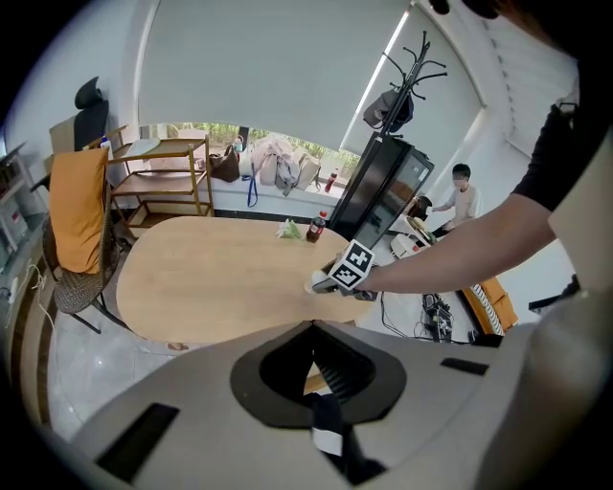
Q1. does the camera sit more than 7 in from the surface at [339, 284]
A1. yes

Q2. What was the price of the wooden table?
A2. The photo cannot show that.

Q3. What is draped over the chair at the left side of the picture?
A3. It is an orange cloth or garment.

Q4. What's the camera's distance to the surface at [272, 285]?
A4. 18.2 in

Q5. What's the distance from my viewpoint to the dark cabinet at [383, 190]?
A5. 35.7 in

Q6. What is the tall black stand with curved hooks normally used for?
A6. It is normally used for hanging coats, hats and bags.

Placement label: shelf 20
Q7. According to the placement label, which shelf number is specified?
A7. The label specifies shelf 20.

